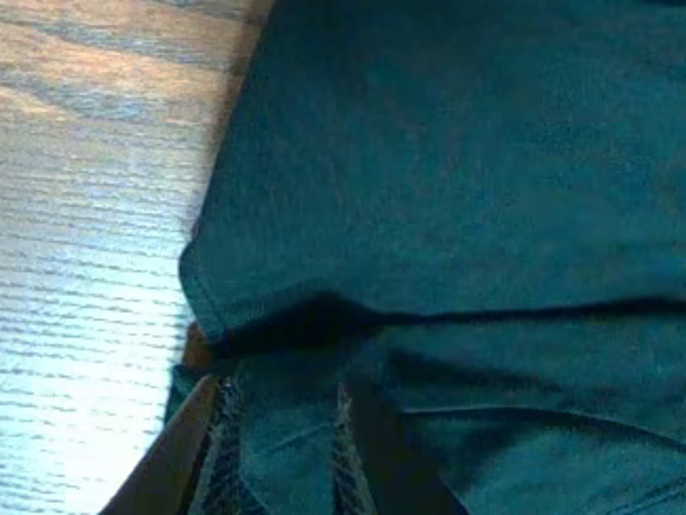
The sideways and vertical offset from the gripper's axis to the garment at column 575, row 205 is 87 mm to the right and 24 mm down.
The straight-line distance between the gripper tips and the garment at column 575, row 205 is 135 mm.
